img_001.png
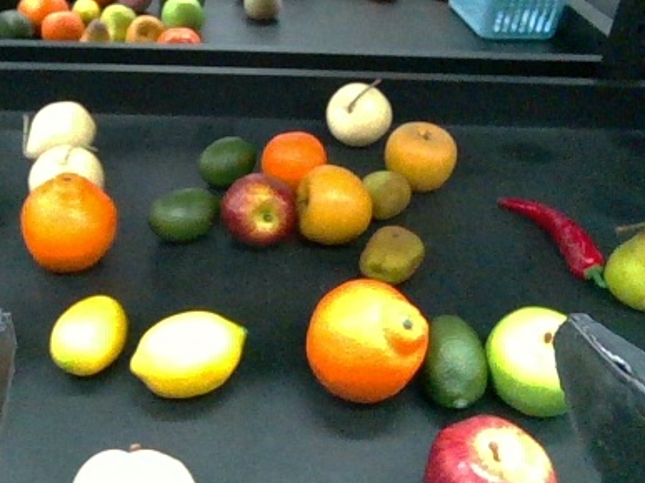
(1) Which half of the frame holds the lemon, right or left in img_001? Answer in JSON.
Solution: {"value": "left"}
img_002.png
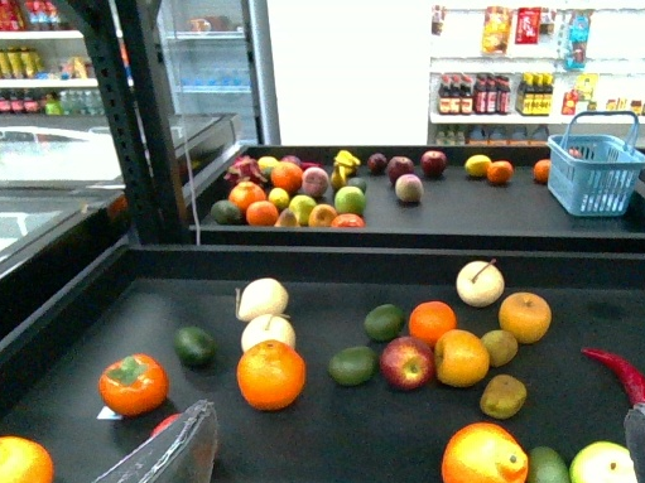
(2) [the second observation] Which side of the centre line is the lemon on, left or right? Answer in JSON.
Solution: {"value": "right"}
